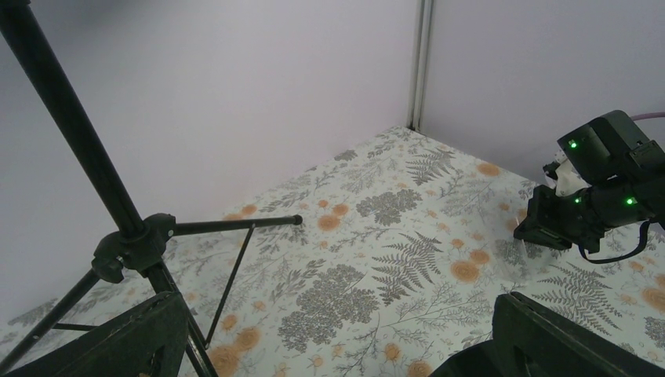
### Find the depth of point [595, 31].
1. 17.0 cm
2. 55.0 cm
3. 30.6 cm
2. 55.0 cm

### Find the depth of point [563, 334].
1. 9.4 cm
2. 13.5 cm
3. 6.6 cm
3. 6.6 cm

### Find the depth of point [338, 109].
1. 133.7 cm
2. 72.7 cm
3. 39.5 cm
2. 72.7 cm

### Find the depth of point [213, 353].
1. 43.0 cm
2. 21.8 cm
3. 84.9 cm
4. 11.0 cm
1. 43.0 cm

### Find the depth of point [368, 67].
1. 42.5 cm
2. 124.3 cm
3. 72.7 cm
3. 72.7 cm

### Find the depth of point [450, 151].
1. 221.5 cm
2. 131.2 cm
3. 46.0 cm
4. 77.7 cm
4. 77.7 cm

